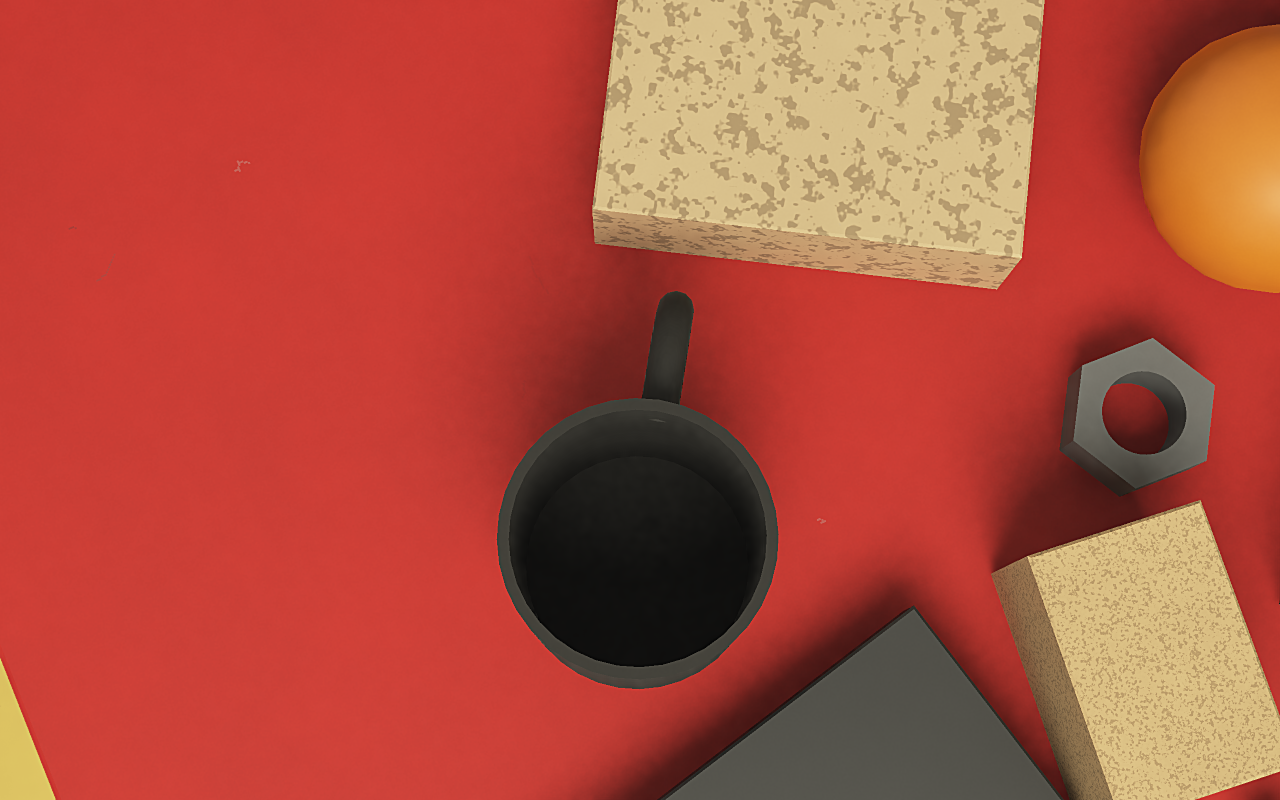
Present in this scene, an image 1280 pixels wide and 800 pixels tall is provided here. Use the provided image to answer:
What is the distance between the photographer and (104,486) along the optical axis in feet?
2.034

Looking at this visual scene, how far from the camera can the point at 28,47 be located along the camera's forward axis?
2.107 feet

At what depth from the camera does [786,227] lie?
0.590 meters

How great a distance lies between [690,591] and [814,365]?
7.7cm

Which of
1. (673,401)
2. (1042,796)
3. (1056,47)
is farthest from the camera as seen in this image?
(1056,47)

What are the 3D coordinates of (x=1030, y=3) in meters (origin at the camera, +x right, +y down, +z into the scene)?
(0.112, -0.113, 0.601)

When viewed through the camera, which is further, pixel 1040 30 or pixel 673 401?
pixel 1040 30

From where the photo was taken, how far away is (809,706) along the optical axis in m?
0.586

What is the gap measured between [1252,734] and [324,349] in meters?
0.285

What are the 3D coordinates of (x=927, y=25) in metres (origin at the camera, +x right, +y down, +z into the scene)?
(0.082, -0.107, 0.600)

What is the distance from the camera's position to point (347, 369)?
62.6cm

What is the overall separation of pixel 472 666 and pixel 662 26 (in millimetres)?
193

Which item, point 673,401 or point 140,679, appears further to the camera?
point 140,679

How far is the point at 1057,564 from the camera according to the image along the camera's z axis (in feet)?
1.830

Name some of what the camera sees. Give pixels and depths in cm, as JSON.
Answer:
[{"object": "nut", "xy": [1174, 394], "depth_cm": 61.1}]

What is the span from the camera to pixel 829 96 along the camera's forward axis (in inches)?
23.47

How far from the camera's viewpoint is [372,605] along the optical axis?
0.615 metres

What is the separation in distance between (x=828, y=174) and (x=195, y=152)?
0.635ft
